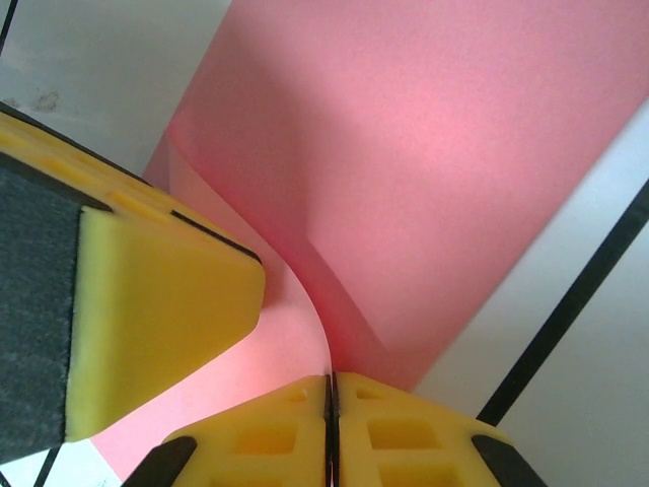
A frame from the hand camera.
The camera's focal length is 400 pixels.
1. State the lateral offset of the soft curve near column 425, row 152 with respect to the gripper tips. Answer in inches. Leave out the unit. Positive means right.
0.8
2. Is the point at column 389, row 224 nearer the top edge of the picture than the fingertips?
yes
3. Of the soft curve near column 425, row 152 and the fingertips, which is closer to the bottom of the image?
the fingertips
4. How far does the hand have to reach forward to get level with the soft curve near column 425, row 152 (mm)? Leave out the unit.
19
